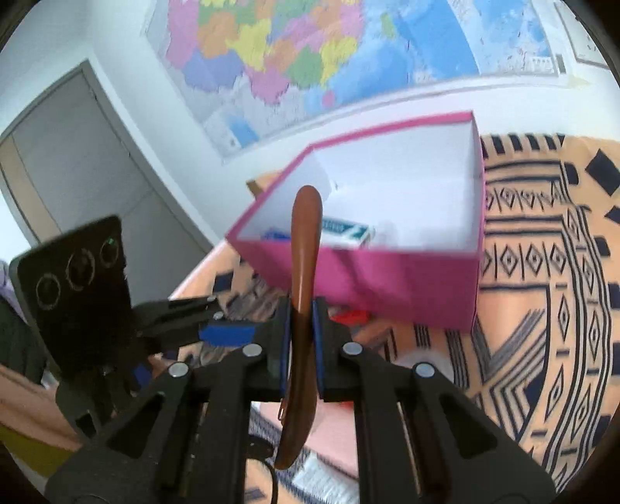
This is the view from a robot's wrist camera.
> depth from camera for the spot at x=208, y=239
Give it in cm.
Around 149.9 centimetres.
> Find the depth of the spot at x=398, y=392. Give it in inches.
Around 2.4 inches.
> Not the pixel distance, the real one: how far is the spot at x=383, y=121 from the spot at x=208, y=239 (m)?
Around 1.384 metres.
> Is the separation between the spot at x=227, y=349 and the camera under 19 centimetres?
No.
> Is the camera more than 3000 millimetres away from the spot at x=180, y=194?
No.
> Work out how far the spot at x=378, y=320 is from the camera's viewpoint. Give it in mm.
Around 223 millimetres.
